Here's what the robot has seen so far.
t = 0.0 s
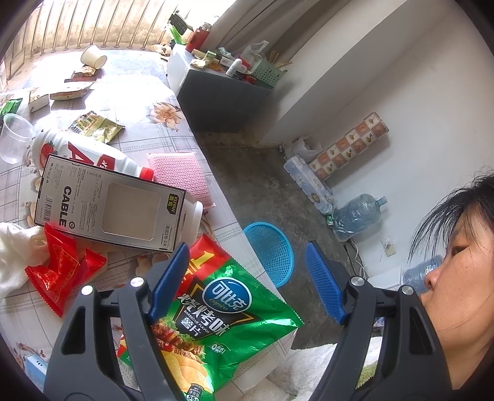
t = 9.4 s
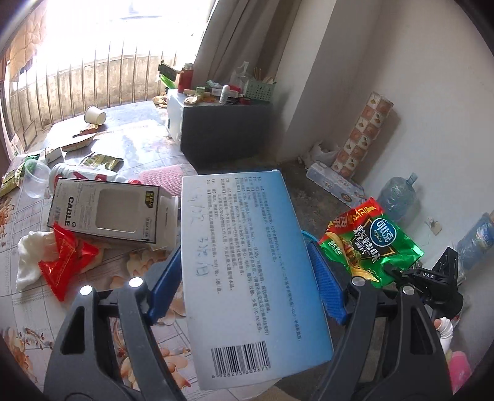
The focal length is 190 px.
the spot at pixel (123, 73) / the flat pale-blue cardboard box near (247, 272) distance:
222.9 cm
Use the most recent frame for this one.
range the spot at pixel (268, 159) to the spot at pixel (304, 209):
50.2 cm
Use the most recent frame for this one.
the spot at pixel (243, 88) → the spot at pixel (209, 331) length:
120.0 cm
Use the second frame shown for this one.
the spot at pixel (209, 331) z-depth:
6.7 cm
